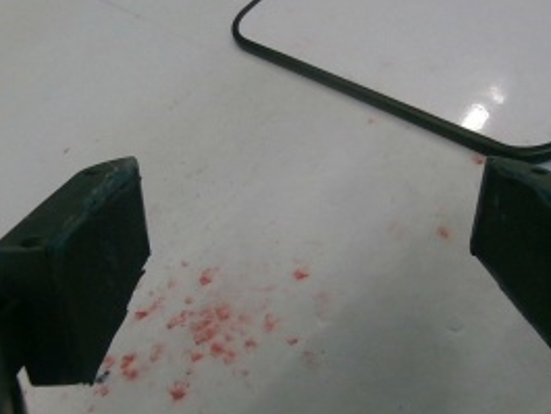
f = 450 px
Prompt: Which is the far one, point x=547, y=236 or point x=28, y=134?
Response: Point x=28, y=134.

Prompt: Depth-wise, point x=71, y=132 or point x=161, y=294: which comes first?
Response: Point x=161, y=294.

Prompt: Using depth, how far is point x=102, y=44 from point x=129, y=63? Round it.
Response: 3 cm.

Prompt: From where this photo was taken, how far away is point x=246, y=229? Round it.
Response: 16 cm.

